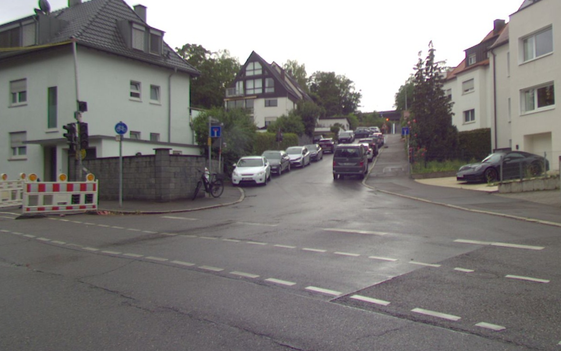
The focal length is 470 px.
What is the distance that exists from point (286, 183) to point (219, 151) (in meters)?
4.52

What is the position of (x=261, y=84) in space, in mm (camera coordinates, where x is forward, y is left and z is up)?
(69773, 2774, 13062)

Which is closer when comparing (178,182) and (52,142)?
(178,182)

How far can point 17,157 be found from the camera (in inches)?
1116

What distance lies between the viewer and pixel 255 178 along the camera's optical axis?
80.3 ft

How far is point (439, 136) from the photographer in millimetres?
30303

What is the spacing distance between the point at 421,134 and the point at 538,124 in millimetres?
7257

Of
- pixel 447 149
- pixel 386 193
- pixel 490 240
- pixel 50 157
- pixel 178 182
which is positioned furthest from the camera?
pixel 447 149

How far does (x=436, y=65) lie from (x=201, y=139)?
55.1 ft

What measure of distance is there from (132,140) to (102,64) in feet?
14.5

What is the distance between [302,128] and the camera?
49.2 meters

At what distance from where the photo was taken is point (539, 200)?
48.8 ft

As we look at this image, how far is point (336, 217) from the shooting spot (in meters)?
12.7

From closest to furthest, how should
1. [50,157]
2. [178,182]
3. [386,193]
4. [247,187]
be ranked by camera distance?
[178,182], [386,193], [247,187], [50,157]

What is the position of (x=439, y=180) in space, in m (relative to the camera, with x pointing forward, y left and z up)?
(24.81, -8.63, -0.27)

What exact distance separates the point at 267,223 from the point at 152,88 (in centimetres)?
2081

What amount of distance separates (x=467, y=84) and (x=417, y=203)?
32730mm

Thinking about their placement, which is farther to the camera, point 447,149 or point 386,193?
point 447,149

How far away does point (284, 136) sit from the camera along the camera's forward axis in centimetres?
4240

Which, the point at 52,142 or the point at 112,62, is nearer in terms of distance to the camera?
the point at 52,142

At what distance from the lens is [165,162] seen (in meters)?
17.8

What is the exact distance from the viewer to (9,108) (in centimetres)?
2860

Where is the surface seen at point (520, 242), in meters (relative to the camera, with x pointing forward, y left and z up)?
(7.84, -4.14, -1.13)
